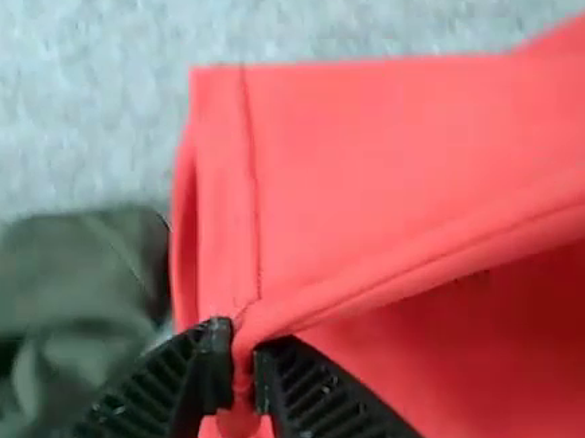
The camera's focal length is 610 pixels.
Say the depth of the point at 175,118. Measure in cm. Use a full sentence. Along the camera's viewing axis, the point at 175,118 is 21cm out.
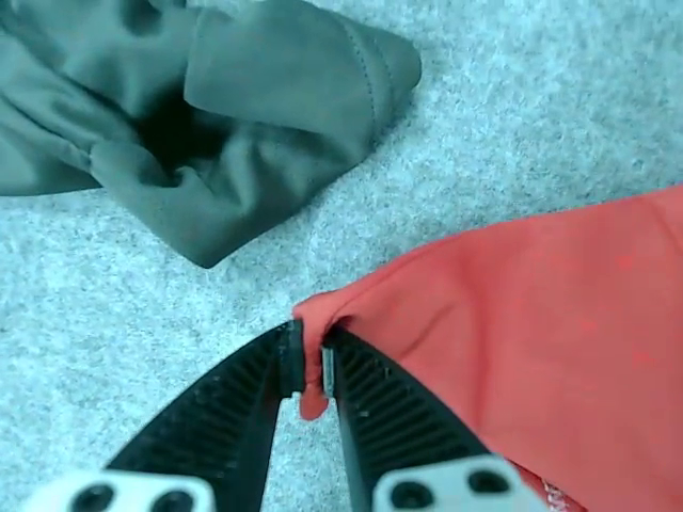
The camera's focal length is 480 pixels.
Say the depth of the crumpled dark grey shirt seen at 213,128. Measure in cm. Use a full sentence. Along the camera's viewing axis, the crumpled dark grey shirt seen at 213,128 is 15cm out.
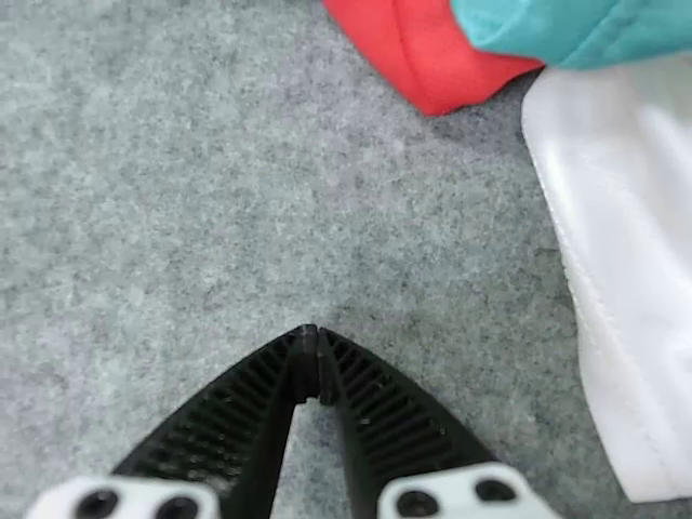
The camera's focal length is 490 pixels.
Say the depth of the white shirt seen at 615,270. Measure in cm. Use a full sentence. Along the camera's viewing axis, the white shirt seen at 615,270 is 14cm out.
